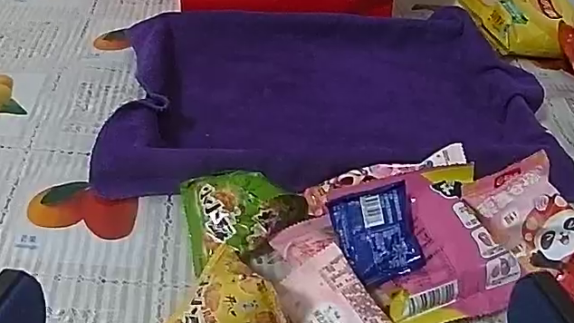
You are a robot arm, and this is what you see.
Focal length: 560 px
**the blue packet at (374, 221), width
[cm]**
4.5

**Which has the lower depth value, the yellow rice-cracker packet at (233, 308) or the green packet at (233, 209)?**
yellow rice-cracker packet

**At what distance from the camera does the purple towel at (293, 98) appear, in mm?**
497

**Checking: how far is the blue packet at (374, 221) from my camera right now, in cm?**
33.8

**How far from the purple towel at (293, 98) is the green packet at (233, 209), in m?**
0.171

